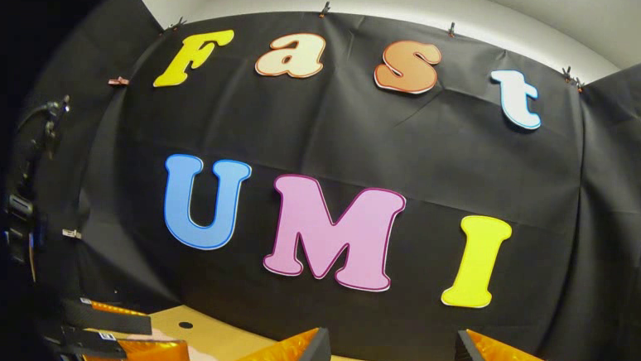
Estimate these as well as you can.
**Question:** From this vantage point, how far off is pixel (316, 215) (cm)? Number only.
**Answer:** 69.2

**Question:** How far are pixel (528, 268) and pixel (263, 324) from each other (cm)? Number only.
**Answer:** 86.1

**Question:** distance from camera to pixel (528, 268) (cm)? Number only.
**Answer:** 55.2

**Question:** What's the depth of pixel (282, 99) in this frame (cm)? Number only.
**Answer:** 77.1

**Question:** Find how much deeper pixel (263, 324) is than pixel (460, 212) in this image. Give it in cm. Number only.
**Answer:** 9.9

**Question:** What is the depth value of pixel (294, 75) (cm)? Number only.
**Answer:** 78.8

